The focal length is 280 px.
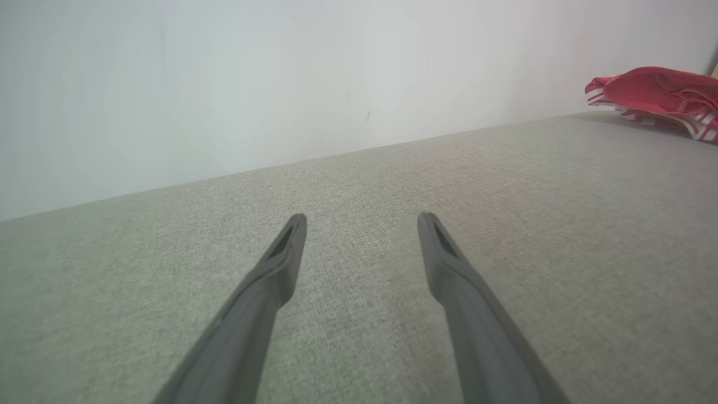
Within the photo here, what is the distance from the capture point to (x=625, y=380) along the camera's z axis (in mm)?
91

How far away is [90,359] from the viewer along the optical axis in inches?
4.08

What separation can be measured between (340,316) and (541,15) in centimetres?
68.6

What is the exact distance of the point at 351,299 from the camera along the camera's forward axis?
4.85 inches

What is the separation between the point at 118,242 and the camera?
0.558 feet

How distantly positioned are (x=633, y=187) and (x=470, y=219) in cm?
14.5

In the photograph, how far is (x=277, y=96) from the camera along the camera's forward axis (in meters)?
0.41

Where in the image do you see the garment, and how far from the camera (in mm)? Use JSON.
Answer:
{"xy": [656, 96], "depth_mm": 324}

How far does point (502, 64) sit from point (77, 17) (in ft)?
2.15

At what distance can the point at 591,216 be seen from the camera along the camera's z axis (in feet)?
0.56

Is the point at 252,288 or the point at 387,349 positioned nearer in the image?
the point at 252,288

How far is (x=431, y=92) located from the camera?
0.50m

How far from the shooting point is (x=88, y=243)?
17.3cm

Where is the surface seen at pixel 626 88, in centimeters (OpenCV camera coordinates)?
(34.9, -16.4, 34.1)

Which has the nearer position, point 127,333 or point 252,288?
point 252,288

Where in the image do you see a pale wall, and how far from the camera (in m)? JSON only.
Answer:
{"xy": [280, 85], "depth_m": 0.400}

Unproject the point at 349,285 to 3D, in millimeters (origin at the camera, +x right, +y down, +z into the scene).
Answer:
(-5, 34, 130)

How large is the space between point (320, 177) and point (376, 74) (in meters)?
0.30

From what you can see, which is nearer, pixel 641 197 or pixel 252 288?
pixel 252 288
